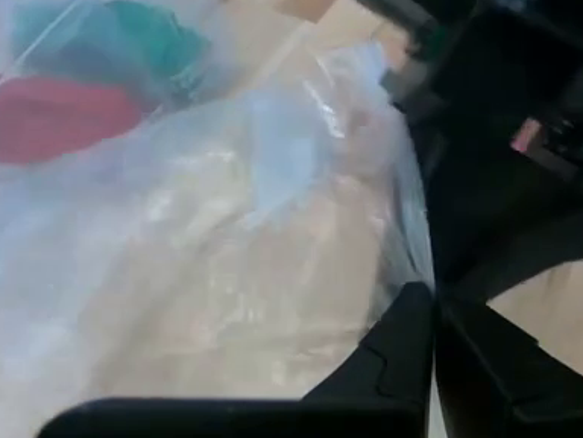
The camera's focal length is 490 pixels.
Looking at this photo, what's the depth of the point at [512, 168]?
10.9 centimetres

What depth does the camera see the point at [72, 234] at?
29.1 centimetres

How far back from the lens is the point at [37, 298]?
27.8 centimetres

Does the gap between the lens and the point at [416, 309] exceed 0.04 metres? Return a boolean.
true

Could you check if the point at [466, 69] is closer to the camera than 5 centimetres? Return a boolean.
false

